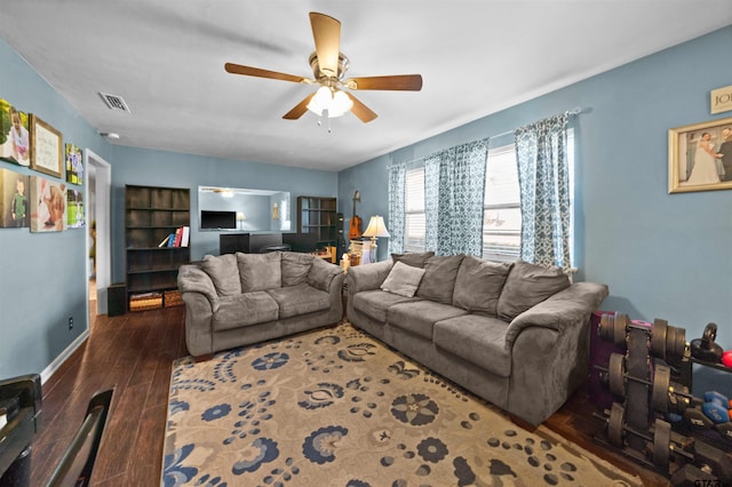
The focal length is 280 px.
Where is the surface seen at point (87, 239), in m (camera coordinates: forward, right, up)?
(3.42, -3.36, 0.05)

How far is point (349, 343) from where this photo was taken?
307 cm

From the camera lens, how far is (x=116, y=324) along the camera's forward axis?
3.74 meters

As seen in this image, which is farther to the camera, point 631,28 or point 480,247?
point 480,247

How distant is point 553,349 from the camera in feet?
5.75

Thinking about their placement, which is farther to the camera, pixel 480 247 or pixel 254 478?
pixel 480 247

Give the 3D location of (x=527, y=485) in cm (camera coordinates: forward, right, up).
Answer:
(142, 81, -121)

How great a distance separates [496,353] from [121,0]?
316 cm

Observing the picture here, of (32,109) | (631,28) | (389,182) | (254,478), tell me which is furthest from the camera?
(389,182)

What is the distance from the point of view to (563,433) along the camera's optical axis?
1.78 metres

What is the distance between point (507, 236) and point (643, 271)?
1202 mm

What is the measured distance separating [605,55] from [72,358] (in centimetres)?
538

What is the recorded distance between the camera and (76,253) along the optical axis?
3104 mm

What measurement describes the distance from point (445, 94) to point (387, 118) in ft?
2.59

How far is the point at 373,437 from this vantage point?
1.73m

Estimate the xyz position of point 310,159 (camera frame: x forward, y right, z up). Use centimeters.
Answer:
(530, -104, 157)

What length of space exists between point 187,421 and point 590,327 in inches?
116

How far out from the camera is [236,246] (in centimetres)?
489

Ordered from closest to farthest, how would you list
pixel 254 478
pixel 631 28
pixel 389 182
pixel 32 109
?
pixel 254 478
pixel 631 28
pixel 32 109
pixel 389 182

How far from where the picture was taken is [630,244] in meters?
2.26

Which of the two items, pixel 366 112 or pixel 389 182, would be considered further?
pixel 389 182

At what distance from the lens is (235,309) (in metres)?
2.83

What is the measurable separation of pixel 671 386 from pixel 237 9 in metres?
3.32
